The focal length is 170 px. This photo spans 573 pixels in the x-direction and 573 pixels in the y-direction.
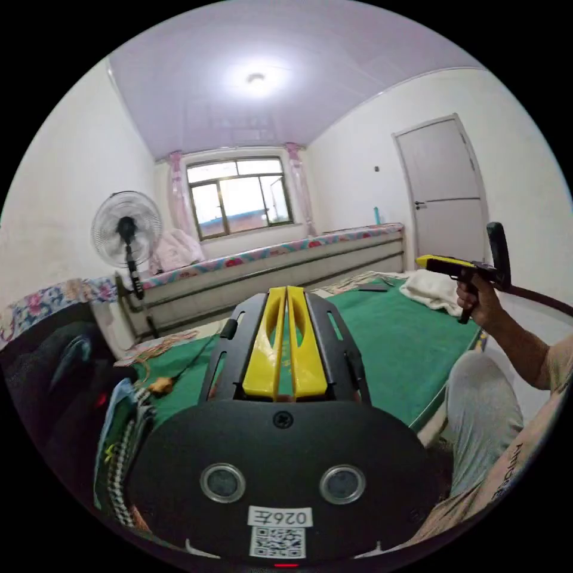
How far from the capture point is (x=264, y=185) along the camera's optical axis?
3.06 m

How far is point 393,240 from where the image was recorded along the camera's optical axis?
206.5 cm

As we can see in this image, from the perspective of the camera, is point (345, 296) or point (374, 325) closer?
point (374, 325)

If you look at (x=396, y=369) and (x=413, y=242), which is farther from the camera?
(x=413, y=242)

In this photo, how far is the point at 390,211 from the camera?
2.16m

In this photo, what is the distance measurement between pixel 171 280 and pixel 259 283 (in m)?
0.73

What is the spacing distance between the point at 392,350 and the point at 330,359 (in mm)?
496

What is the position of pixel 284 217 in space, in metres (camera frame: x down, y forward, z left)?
(-1.589, 3.418, 0.106)

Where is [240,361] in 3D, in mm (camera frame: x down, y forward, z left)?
(32, 71, 22)

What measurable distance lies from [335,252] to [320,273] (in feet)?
0.90

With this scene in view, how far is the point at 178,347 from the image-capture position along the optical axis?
67.9 cm

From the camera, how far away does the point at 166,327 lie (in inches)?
45.30

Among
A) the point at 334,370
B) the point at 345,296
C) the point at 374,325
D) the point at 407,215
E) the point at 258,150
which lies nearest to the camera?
the point at 334,370

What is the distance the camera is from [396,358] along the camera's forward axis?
15.90 inches

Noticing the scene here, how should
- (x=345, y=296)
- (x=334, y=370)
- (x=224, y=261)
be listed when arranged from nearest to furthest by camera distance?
(x=334, y=370)
(x=345, y=296)
(x=224, y=261)

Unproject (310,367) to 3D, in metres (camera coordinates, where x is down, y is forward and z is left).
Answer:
(0.034, 0.069, -0.009)

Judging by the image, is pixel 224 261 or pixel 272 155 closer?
pixel 224 261

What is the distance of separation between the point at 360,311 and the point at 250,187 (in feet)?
10.91

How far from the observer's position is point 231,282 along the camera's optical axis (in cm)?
130.4

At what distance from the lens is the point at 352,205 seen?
2777 millimetres

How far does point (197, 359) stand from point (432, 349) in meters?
0.84

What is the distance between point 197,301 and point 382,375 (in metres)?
1.32

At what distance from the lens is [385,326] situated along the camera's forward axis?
1.849 feet
